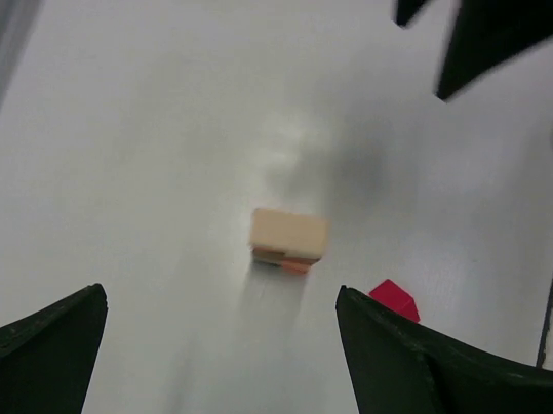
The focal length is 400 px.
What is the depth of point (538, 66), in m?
0.482
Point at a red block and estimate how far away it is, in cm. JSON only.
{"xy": [388, 292], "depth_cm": 44.1}
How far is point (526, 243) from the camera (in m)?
0.452
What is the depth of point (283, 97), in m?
0.495
